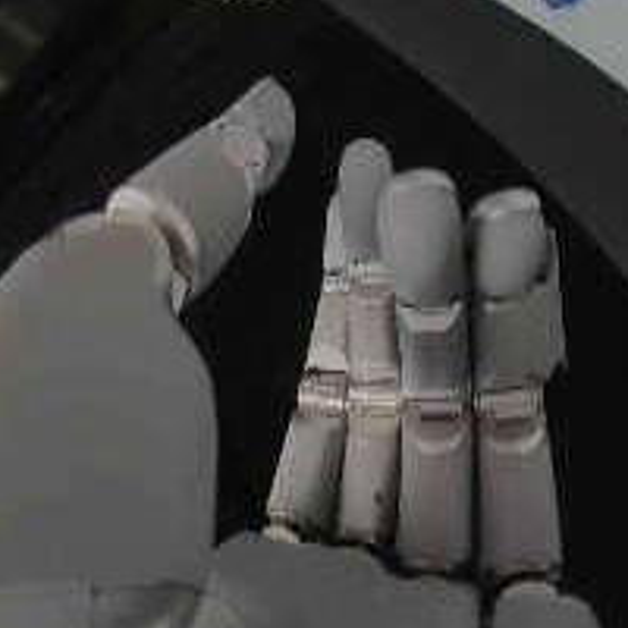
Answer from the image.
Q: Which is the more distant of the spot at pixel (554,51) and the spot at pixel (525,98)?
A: I'd go with the spot at pixel (525,98).
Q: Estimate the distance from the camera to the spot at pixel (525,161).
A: I'd estimate 0.355 m.
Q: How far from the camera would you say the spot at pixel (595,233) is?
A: 0.313 m.
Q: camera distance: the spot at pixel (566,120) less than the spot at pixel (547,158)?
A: yep
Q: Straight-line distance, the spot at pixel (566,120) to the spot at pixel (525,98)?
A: It's about 0.042 m.
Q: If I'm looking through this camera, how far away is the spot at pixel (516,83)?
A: The camera is 0.306 m from the spot at pixel (516,83).
